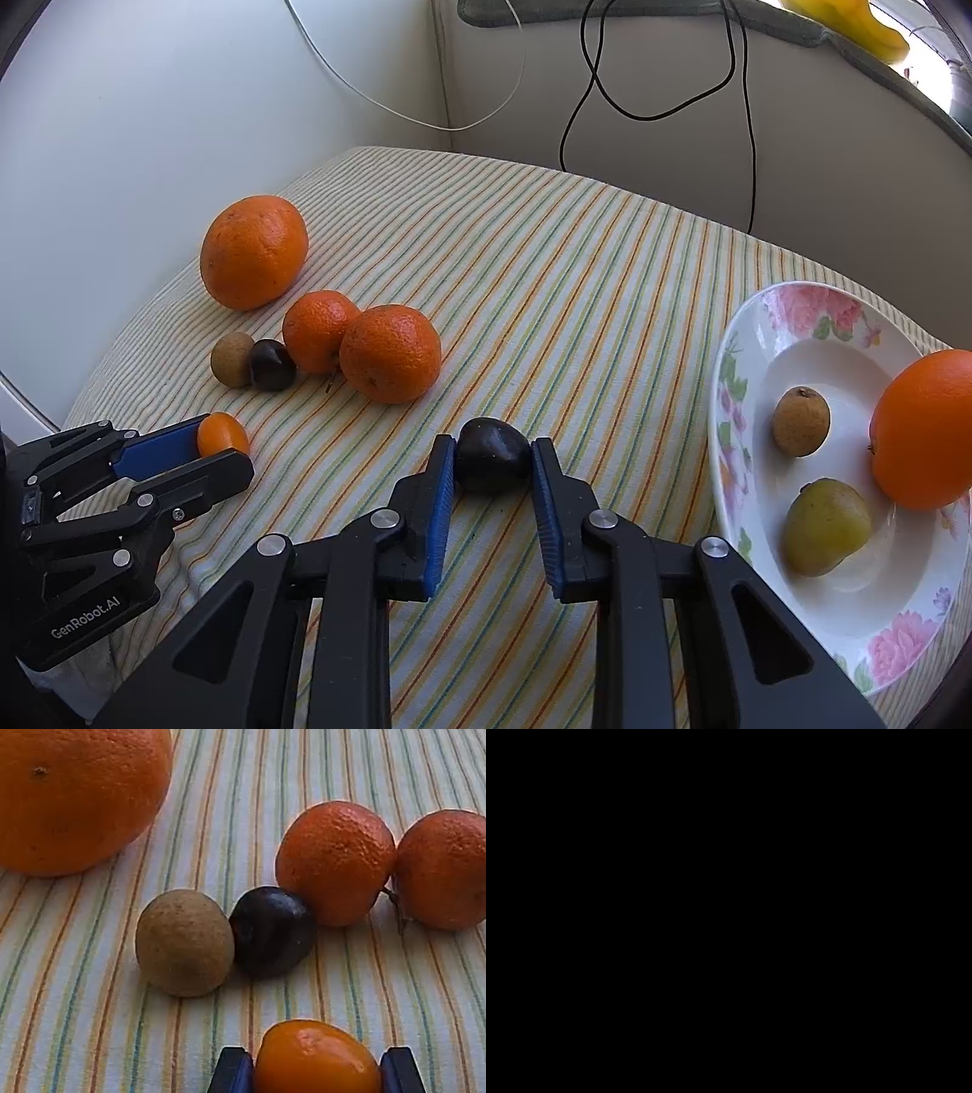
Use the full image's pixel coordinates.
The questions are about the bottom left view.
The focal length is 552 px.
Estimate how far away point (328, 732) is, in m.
0.24
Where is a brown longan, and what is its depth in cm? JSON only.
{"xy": [185, 942], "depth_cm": 12.4}
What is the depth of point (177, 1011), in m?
0.13
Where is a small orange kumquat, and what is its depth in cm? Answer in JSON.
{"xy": [317, 1076], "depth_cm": 10.7}
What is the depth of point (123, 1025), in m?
0.12
